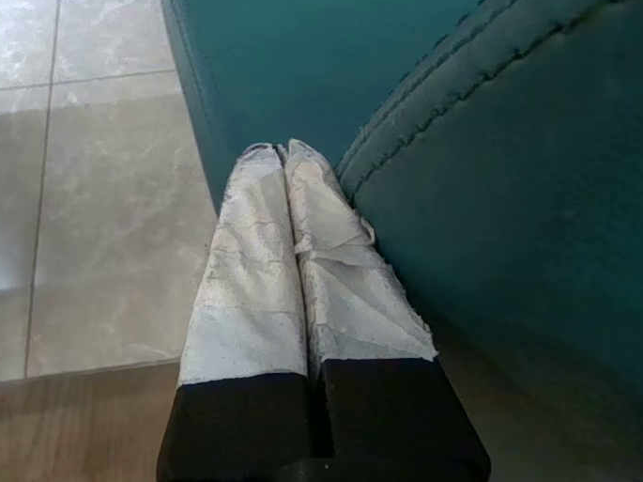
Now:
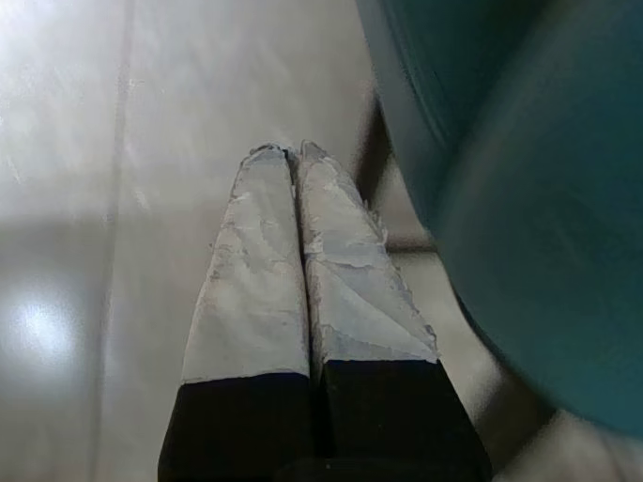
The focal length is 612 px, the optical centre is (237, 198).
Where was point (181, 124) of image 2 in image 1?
[108, 45]
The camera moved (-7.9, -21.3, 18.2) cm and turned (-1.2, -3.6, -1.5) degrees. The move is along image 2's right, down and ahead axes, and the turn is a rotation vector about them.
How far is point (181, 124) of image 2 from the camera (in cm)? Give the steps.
Same point in image 1: (108, 45)
Lens distortion: small
With the camera's turn undone = (108, 45) rotated by (1.2, 3.6, 1.5) degrees = (151, 30)
Shift in y = 30 - 124 = -94 px
Pixels from centre = 30 - 198 = -168 px
Depth = (focal length * move down - pixels from centre * move ahead) / shift = (612 * (-21.3) - (-168) * 18.2) / (-94) = (-13035.6 - (-3057.6)) / (-94) = -9978 / (-94) = 106.1 cm
